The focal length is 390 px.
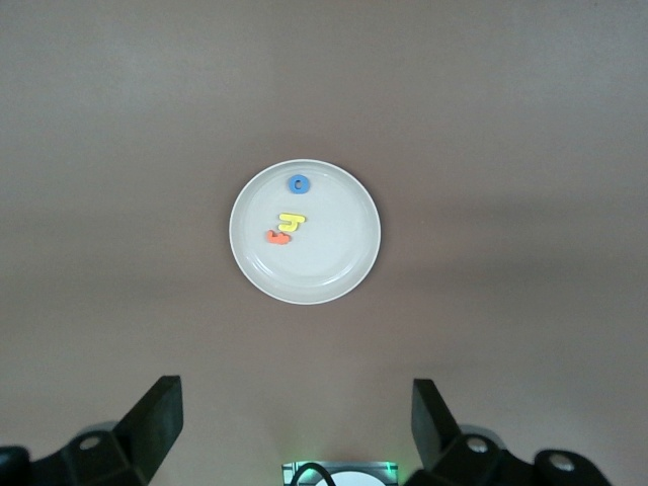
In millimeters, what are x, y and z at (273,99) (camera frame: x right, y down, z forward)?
(-66, -181, 487)

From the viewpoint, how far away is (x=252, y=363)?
0.606 m

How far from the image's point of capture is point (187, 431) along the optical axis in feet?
2.134

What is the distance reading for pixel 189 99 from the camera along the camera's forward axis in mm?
490

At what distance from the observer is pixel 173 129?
1.644 ft

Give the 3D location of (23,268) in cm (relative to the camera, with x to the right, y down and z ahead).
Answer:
(-44.1, 3.5, 56.5)

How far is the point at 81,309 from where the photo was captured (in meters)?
0.583

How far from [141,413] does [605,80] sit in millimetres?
588

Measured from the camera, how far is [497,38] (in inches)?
18.17

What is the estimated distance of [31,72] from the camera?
48.4cm

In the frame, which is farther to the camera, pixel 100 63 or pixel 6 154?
pixel 6 154

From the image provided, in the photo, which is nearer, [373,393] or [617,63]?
[617,63]

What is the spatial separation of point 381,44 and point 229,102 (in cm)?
19.9

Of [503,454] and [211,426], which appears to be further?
[211,426]

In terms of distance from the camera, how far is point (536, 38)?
46.1 centimetres

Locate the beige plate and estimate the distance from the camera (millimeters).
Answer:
[306, 231], 533 millimeters

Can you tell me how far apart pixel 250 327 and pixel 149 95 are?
0.344 meters

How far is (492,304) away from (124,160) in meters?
0.548
